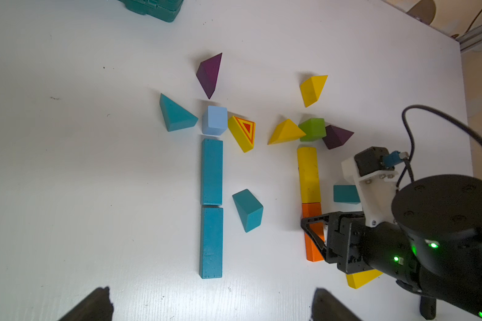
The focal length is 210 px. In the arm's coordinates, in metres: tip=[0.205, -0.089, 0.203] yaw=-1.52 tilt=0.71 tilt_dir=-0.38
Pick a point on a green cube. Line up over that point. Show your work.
Green cube: at (313, 126)
Going straight down, the gripper lands at: (162, 246)
Error right in the picture ≈ 0.235 m
Error up in the picture ≈ 0.176 m
Picture right, in the arm's axes = (cos(yaw), sin(yaw)) = (cos(-1.52), sin(-1.52)) = (0.051, -0.999)
Picture up, in the arm's axes = (-sin(yaw), cos(yaw)) = (0.999, 0.051)
Move = error right × picture right + error up × picture up = 0.235 × (0.051, -0.999) + 0.176 × (0.999, 0.051) = (0.188, -0.226) m
Goal = tip + move = (0.205, -0.089) + (0.188, -0.226) = (0.393, -0.315) m
Length of the move = √(0.188² + (-0.226)²) = 0.294 m
Lined up to begin with (within 0.02 m)? 0.294 ≥ 0.02, so no
